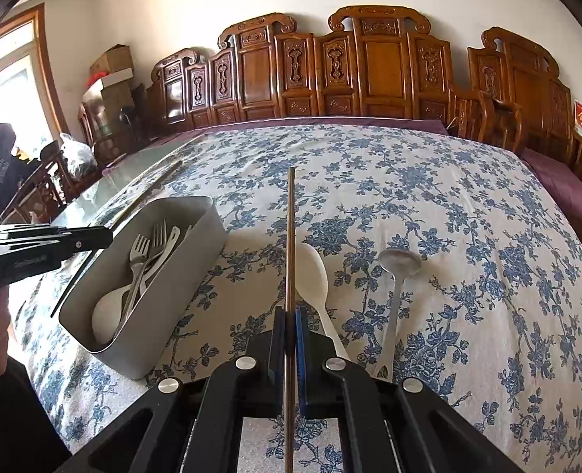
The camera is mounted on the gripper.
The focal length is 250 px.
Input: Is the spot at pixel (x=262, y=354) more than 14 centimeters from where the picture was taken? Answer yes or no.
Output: No
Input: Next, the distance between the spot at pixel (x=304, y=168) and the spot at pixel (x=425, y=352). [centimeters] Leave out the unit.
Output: 34.4
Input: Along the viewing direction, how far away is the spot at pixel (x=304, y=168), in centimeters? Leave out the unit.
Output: 41.9
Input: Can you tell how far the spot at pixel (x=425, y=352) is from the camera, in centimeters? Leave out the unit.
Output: 15.3
